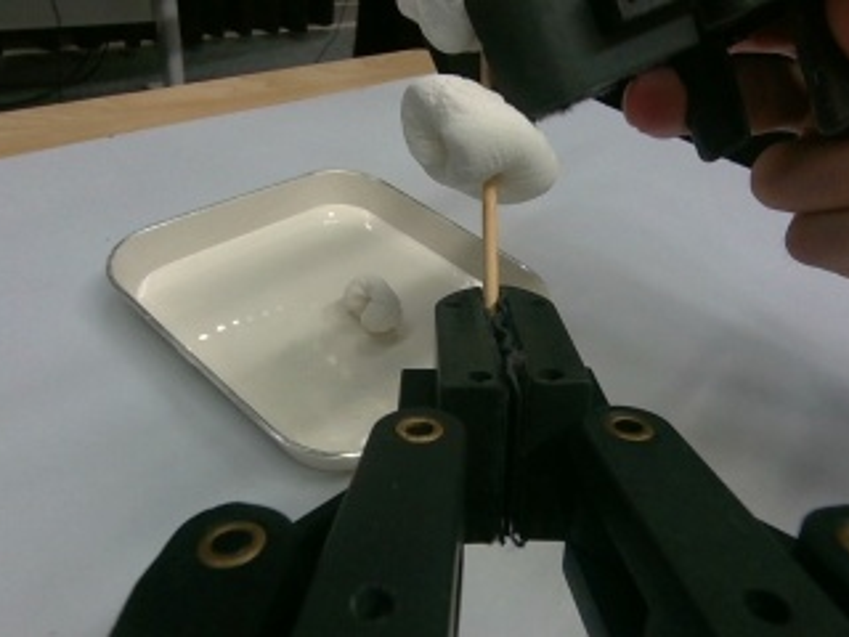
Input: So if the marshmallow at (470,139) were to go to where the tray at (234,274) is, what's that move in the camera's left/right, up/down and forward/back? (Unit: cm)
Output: Left by 9.8 cm, then down by 0.6 cm, then forward by 17.9 cm.
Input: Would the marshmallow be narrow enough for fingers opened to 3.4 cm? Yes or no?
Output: Yes.
